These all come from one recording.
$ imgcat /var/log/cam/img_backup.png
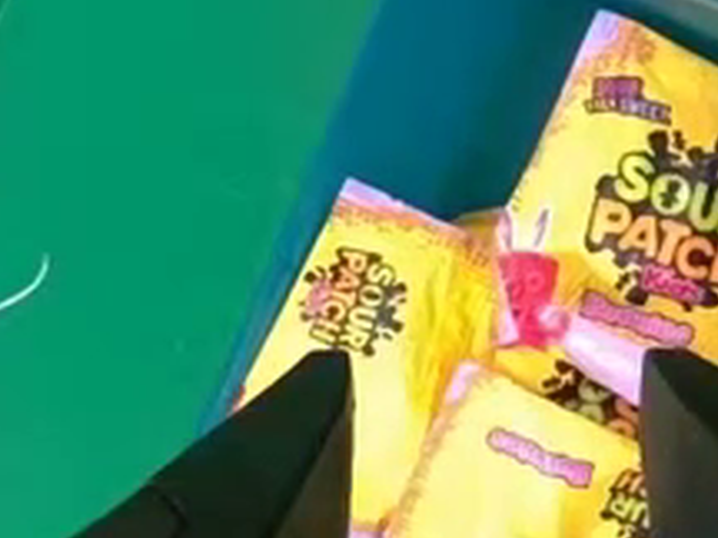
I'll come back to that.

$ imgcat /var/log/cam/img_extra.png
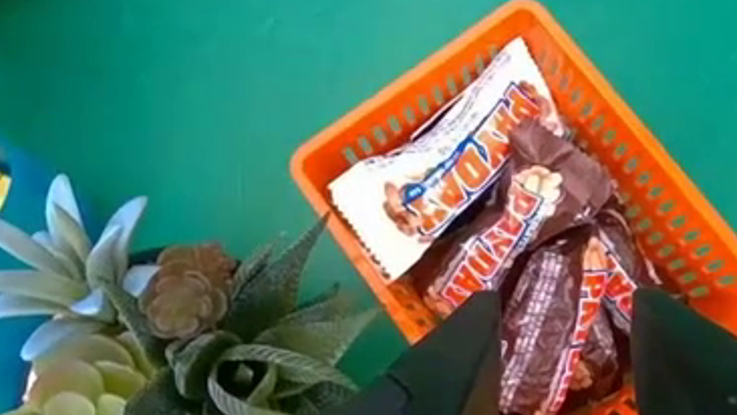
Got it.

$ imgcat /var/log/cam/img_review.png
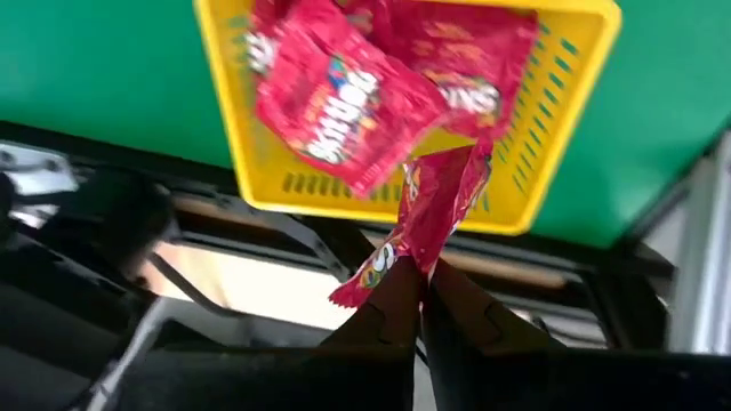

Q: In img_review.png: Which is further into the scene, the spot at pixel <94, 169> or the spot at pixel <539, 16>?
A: the spot at pixel <94, 169>
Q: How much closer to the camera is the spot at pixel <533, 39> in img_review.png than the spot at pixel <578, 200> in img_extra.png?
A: 6.7 centimetres
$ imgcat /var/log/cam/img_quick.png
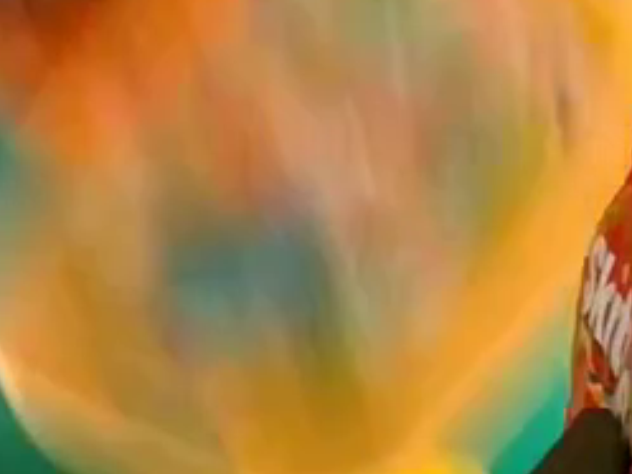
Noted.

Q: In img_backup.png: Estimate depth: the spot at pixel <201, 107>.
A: ~31.7 centimetres
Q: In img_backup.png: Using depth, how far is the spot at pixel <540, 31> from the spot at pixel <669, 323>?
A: ~7.3 centimetres
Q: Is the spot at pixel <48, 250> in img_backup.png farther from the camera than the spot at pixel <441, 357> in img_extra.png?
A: yep
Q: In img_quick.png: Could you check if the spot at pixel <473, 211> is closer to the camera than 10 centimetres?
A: nope
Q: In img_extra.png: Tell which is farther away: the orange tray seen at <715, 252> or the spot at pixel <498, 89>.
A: the spot at pixel <498, 89>
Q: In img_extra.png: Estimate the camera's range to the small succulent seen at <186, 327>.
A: ~19.4 centimetres
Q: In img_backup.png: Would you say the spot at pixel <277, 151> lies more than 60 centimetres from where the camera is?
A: nope
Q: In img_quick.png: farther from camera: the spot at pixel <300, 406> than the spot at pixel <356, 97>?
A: yep
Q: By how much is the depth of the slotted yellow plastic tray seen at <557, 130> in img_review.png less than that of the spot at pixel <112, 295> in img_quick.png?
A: 5.5 centimetres
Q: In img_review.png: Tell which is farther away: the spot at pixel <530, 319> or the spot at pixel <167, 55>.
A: the spot at pixel <530, 319>
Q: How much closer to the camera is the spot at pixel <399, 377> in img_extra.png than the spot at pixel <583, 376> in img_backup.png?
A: 17.2 centimetres
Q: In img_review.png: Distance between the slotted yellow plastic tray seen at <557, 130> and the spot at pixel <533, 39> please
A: ~4.4 centimetres
